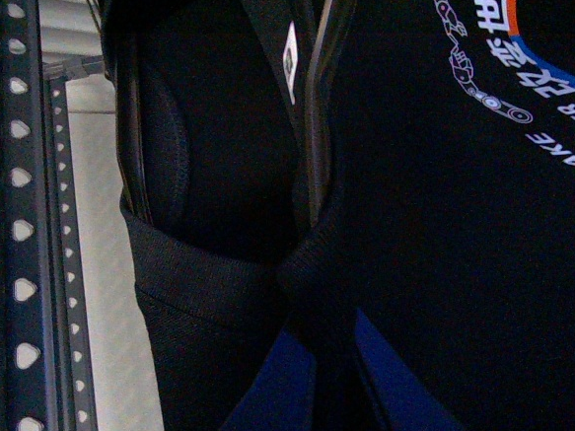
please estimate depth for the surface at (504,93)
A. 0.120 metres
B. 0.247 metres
B
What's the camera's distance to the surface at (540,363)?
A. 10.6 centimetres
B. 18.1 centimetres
B
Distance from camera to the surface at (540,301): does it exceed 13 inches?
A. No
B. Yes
A
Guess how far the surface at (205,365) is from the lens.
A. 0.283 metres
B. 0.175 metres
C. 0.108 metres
C
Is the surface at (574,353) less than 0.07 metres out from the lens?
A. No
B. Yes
A
